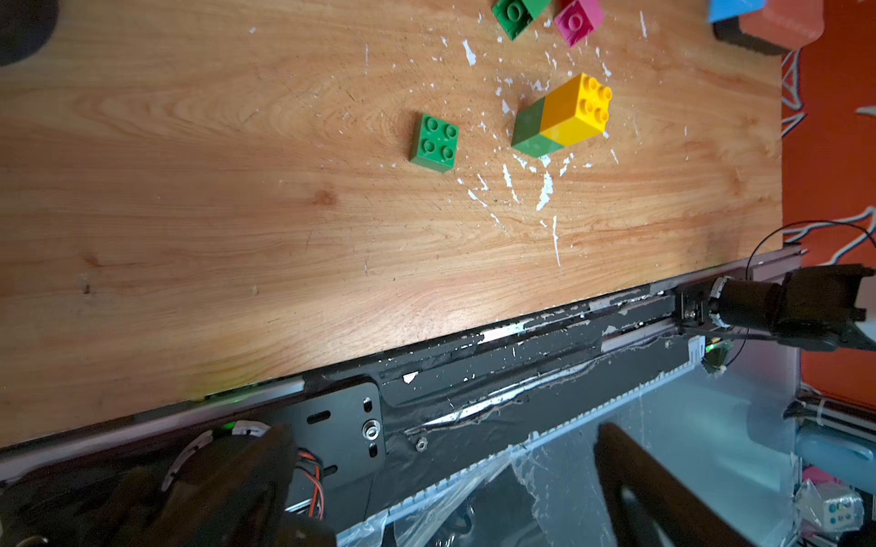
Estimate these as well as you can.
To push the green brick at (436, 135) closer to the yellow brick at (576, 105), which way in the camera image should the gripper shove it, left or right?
Right
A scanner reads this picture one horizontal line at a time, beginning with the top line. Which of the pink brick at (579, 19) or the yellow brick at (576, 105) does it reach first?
The pink brick
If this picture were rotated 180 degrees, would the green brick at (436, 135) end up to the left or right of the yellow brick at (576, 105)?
Right
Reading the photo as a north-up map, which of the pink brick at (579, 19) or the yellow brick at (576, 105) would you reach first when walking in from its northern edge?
The pink brick
